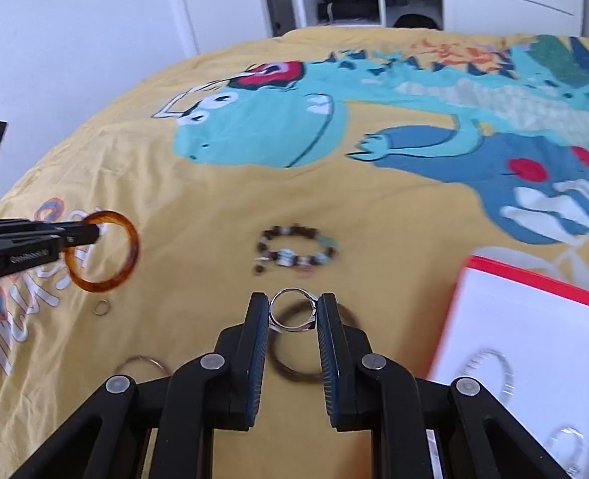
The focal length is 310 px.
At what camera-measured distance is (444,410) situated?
0.063 m

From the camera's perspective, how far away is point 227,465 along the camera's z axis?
0.591ft

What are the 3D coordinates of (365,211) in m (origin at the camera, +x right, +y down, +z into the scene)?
(0.075, -0.029, 0.324)

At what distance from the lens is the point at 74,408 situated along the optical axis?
20.9 centimetres

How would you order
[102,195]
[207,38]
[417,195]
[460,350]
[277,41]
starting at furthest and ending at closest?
[207,38] > [277,41] > [102,195] > [417,195] > [460,350]

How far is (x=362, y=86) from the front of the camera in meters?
0.552

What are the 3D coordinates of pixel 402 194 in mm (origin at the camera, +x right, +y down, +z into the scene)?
(120, -49, 327)

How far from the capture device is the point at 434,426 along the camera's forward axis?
6.3 cm

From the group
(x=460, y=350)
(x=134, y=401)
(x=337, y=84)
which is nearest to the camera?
(x=134, y=401)

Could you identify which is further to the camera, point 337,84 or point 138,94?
point 138,94

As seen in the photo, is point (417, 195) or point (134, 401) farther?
point (417, 195)

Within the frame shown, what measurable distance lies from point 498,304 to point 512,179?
186 millimetres

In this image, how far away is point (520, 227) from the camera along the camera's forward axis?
26.7cm

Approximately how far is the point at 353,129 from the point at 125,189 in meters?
0.366

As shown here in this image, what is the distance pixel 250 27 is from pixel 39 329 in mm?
1896

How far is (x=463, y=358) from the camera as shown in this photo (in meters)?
0.204

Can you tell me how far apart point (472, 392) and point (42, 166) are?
96.1cm

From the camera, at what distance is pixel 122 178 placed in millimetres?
457

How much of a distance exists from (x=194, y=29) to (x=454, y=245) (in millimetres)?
2433

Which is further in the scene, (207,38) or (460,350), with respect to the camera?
(207,38)

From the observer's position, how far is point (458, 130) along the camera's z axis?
0.399 meters

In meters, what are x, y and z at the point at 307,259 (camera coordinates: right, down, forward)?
(0.012, 0.019, 0.300)

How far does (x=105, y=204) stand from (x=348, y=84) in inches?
19.72
